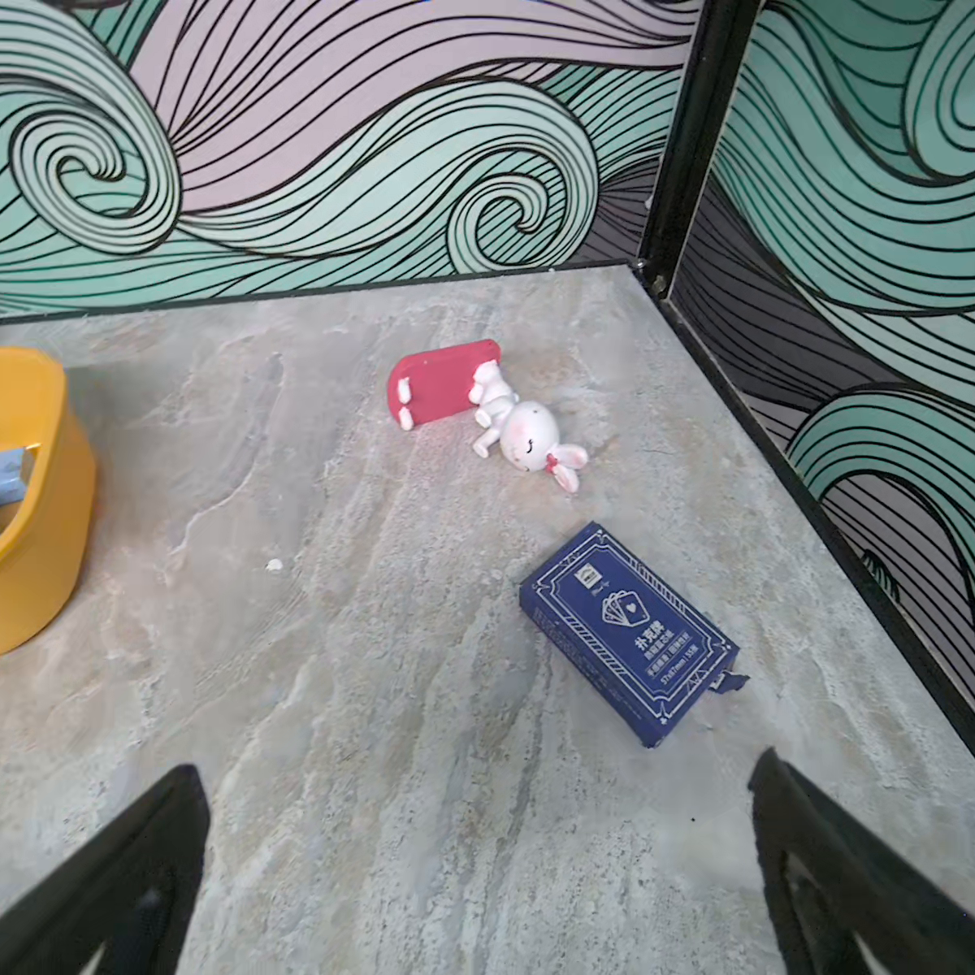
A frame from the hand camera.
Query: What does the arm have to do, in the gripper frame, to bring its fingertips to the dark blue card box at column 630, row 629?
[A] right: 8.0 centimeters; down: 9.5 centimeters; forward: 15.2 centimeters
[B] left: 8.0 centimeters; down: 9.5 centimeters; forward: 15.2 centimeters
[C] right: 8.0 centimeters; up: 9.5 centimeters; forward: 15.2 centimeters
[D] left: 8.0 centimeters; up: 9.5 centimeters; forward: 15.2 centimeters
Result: A
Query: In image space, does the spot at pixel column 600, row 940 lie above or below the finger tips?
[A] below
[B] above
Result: A
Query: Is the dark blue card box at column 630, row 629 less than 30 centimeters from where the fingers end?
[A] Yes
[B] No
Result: A
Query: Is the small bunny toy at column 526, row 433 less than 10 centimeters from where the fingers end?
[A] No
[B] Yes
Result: A
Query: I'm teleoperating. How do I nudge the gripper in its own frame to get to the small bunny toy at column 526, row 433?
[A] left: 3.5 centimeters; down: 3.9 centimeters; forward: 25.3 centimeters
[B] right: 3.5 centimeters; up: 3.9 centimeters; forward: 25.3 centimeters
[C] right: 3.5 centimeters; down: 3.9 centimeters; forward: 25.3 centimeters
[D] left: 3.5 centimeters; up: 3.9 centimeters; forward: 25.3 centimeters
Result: C
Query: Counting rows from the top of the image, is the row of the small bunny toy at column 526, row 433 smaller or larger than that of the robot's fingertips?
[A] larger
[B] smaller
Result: B
